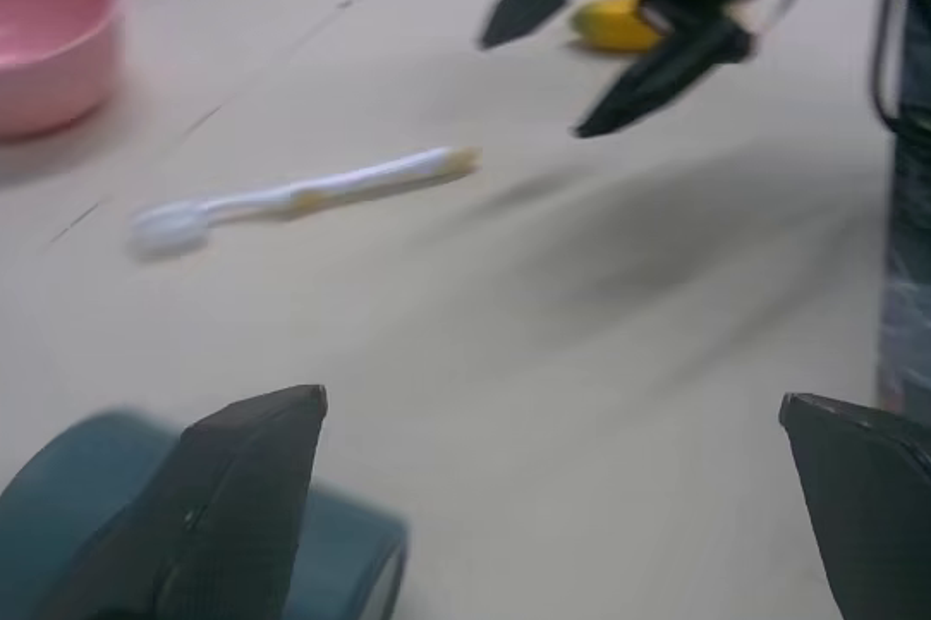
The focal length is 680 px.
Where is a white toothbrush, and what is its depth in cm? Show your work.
Position in the image: (169, 229)
Endpoints: (131, 239), (477, 153)
Size in the image = sqrt((477 - 131)^2 + (239 - 153)^2) = 357 px
Physical size: about 19.1 cm
Distance = focal length * physical size / size in the image = 680 * 19.1 / 357 = 36.4 cm
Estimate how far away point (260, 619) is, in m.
0.074
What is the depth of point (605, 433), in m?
0.287
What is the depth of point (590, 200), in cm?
37.6
